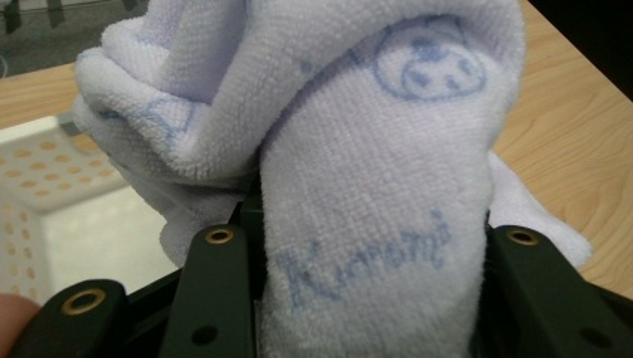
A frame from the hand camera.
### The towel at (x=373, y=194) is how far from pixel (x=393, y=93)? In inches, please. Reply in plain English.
That's roughly 0.8 inches.

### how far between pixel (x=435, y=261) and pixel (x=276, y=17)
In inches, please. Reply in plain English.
That's roughly 2.2 inches.

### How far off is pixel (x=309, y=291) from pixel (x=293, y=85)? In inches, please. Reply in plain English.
I get 1.7 inches.

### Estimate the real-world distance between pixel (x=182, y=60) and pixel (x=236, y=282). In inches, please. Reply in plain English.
Roughly 2.1 inches.

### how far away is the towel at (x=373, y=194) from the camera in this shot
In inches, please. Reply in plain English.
That's 2.5 inches.

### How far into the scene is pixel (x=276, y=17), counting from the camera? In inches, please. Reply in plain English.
Its depth is about 2.4 inches.

